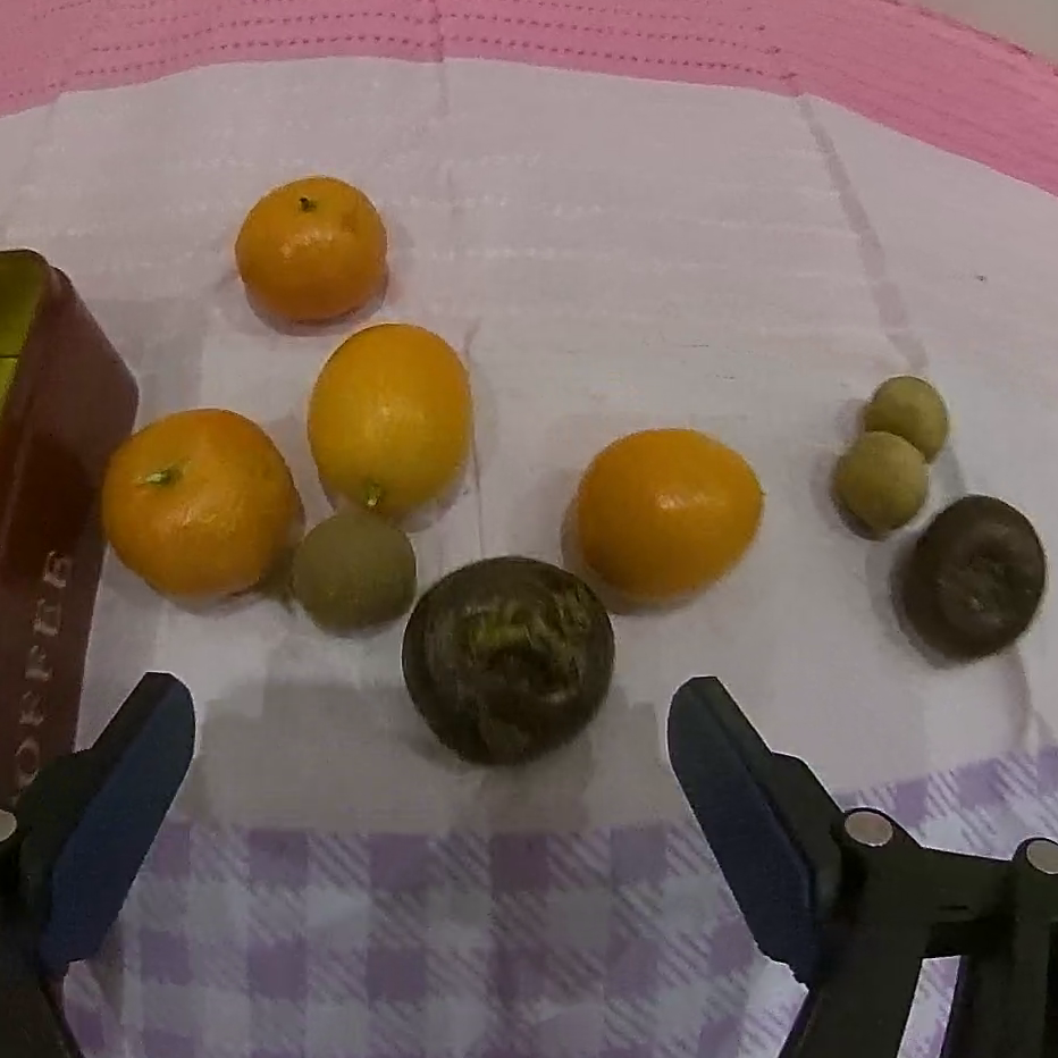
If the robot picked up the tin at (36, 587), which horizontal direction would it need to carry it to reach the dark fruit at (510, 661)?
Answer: Right
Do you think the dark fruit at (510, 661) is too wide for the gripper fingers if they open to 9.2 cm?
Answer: No
